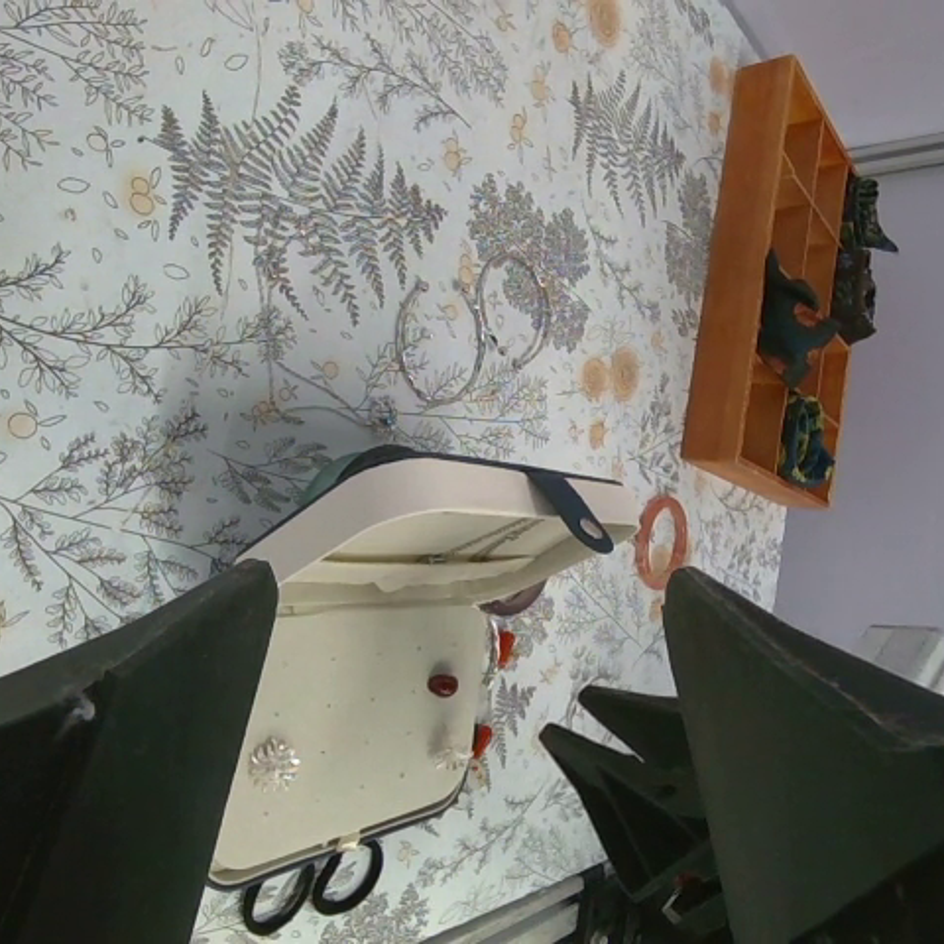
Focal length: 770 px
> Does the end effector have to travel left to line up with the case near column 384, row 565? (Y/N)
Y
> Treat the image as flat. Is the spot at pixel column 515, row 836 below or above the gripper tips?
below
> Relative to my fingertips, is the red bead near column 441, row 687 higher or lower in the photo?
lower
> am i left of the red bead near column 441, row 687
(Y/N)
N
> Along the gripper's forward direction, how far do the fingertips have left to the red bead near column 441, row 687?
approximately 82 mm
